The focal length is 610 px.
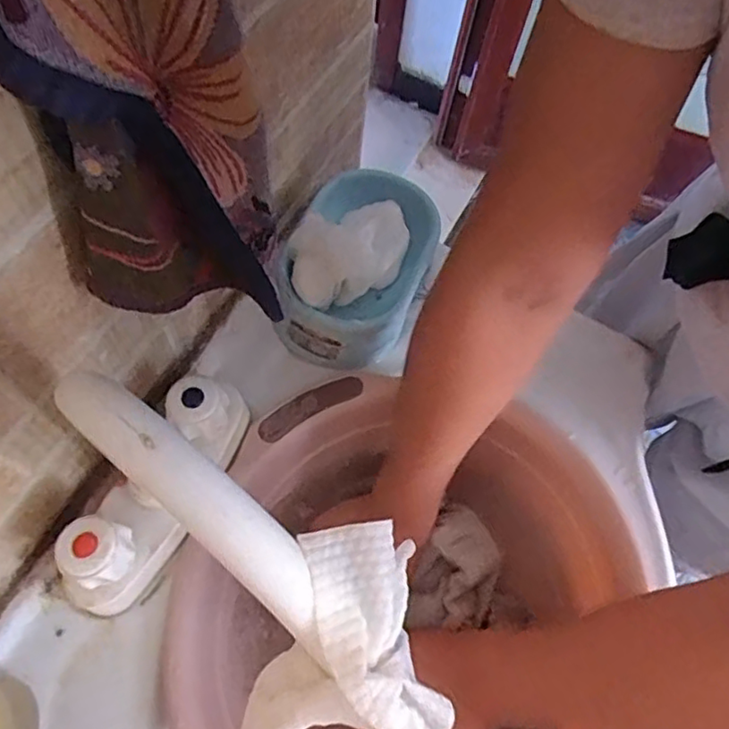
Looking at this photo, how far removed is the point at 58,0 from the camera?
0.166 metres

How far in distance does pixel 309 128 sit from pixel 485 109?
1039mm

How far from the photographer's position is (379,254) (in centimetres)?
48.3

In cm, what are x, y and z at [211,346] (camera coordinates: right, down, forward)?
(-12.1, -1.5, 48.1)

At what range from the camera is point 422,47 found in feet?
5.166

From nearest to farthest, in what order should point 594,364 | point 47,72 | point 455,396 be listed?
1. point 47,72
2. point 455,396
3. point 594,364

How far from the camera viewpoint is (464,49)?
4.251 feet

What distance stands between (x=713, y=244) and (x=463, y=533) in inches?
10.59

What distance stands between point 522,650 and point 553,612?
102mm

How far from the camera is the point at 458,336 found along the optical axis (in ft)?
1.141

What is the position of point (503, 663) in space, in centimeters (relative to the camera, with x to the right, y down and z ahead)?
(8.4, 18.0, 37.9)

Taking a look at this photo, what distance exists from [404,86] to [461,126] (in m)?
0.298

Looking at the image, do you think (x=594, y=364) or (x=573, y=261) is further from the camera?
(x=594, y=364)

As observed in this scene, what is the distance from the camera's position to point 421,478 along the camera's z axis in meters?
0.415

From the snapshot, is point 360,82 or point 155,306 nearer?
point 155,306

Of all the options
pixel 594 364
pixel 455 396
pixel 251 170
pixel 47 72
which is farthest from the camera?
pixel 594 364

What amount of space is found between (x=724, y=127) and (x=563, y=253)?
87 millimetres

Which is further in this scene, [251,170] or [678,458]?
[678,458]

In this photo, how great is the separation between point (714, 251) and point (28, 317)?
16.59 inches

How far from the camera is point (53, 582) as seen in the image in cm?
41.1

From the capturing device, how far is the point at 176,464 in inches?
7.52

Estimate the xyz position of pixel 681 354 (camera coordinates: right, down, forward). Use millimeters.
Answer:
(252, -8, 481)

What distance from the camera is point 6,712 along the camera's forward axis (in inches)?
13.36
